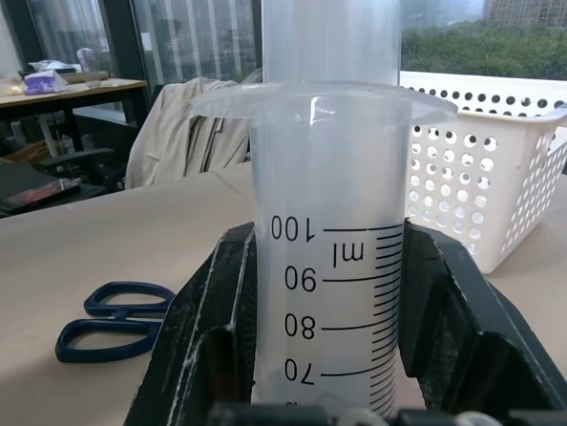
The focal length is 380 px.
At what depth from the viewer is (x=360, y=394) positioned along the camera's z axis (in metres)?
0.08

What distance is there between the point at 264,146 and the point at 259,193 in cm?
1.0

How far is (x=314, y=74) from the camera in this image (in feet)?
0.25

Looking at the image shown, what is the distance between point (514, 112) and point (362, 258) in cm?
42.6

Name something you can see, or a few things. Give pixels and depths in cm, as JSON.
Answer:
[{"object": "syringe", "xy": [333, 235], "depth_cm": 7.3}]

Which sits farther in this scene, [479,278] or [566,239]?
[566,239]

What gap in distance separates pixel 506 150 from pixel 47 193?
89.2cm

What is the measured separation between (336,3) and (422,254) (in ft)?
0.17

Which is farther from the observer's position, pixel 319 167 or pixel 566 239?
pixel 566 239

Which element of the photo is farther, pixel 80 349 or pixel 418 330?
pixel 80 349

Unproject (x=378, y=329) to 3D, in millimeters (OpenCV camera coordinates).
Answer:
(20, 24, 78)

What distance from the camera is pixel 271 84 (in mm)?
72

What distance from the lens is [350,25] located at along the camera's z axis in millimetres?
74

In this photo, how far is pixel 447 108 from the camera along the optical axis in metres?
0.08

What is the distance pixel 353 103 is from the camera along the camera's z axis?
0.234 feet

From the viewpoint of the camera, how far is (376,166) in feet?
0.24

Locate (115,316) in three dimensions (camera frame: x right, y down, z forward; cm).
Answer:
(-12.5, 7.8, 28.2)

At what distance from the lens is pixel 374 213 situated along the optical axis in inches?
2.90
